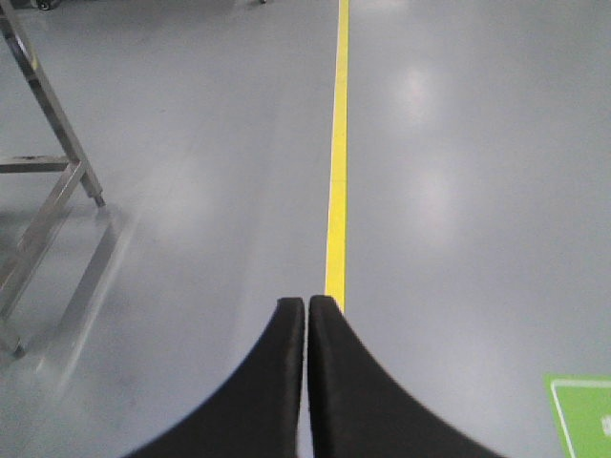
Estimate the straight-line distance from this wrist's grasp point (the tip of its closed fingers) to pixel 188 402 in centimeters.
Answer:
112.7

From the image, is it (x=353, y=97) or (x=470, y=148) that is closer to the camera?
(x=470, y=148)

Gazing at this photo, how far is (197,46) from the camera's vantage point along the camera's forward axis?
2.51 meters

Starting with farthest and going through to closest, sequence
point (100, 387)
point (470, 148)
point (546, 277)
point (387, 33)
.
point (387, 33), point (470, 148), point (546, 277), point (100, 387)

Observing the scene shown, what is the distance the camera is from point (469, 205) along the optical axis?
60.69 inches

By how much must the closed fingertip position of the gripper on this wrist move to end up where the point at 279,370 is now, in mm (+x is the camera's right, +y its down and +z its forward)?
(-5, -3, -39)

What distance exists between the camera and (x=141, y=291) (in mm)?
1372

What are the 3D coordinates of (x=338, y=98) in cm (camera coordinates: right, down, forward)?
(14.5, -49.9, 205.7)

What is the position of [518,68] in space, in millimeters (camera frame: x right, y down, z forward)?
(973, -662, 2170)

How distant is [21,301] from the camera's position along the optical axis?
4.509 ft

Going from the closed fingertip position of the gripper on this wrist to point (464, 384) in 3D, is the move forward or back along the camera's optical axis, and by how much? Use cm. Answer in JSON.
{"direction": "forward", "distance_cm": 99.8}

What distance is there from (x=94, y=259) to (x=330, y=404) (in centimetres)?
155.1

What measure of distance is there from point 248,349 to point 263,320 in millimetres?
93

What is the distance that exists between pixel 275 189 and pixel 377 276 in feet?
1.67

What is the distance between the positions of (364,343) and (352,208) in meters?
0.50

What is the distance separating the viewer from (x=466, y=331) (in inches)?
47.88

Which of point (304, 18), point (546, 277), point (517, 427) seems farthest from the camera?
point (304, 18)

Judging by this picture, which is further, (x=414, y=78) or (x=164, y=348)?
(x=414, y=78)

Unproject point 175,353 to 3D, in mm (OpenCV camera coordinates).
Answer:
(-334, 362, 1220)

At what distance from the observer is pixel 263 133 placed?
1.91 meters

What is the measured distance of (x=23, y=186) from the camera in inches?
69.90

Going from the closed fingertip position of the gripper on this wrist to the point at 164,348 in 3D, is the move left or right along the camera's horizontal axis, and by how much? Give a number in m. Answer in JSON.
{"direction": "left", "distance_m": 0.365}

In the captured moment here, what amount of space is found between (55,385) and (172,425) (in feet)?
1.08

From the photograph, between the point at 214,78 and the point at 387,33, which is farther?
the point at 387,33

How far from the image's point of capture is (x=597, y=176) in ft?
5.31

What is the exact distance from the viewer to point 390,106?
1.99m

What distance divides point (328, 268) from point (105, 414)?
67.8cm
